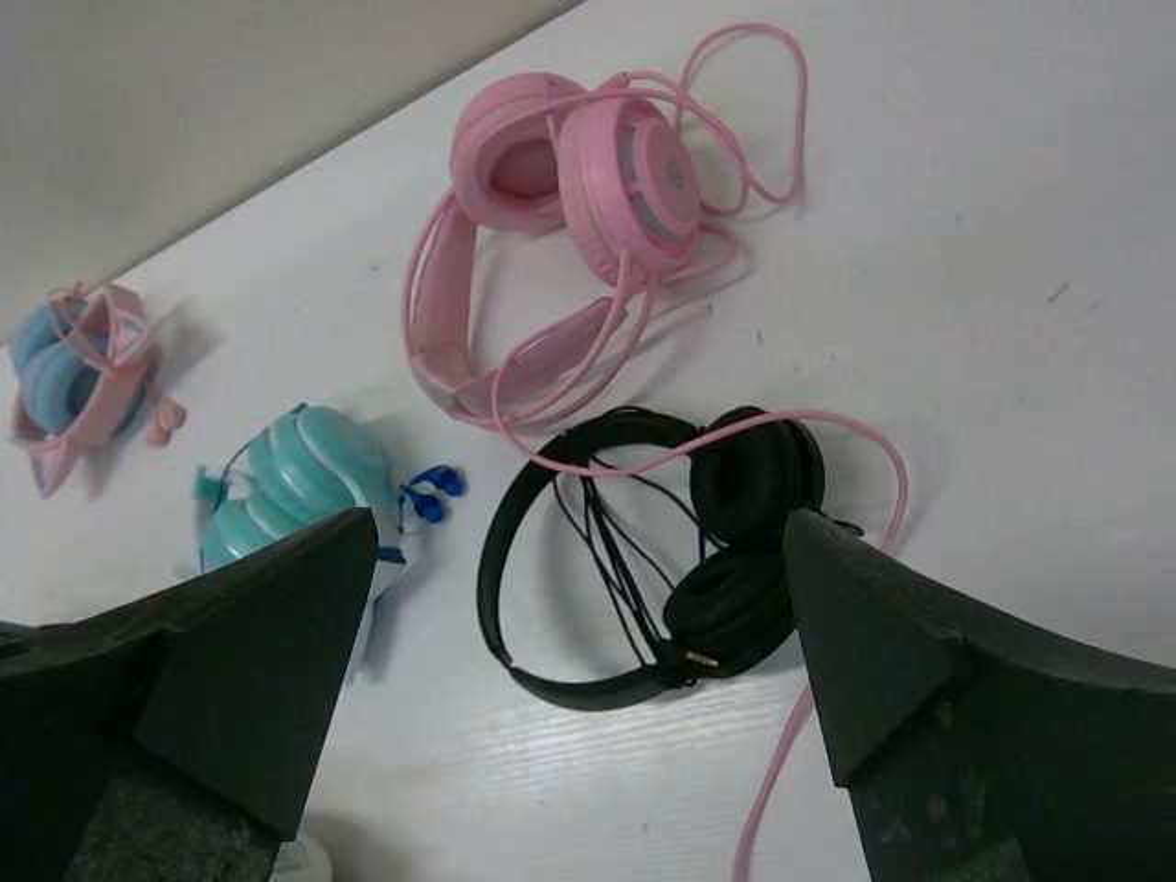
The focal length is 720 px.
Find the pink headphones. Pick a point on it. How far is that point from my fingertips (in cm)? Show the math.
Where the fingertips would meet: pixel (575, 528), depth ≈ 14.9 cm
Pink headphones: pixel (520, 182), depth ≈ 44.6 cm
Ahead = object depth - fingertip depth = 44.6 - 14.9 = 29.7 cm
Right of the fingertips ≈ -4.6 cm
Down from the fingertips ≈ -17.6 cm
Total distance = √(ahead² + right² + down²) = √(29.7² + (-4.6)² + (-17.6)²) = 34.8 cm
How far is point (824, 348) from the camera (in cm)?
39.7
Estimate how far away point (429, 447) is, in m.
0.49
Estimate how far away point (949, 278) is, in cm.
38.0
